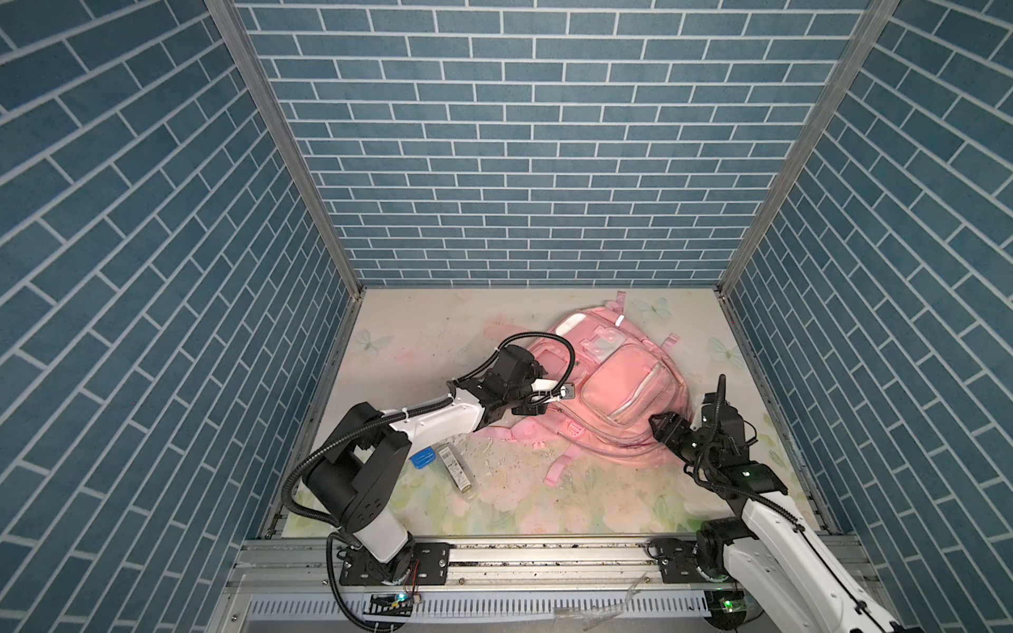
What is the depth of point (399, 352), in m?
1.08
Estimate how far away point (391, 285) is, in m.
1.28
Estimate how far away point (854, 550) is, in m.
0.80
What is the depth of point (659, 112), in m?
0.86
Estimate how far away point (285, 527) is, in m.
0.80
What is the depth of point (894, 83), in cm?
70.5
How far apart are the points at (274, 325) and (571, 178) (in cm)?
78.1
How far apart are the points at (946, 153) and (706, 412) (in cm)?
55.4
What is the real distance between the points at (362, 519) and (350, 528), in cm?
1.6
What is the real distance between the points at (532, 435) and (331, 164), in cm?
81.6
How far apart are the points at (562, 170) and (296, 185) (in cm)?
66.0
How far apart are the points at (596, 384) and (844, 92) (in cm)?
80.6
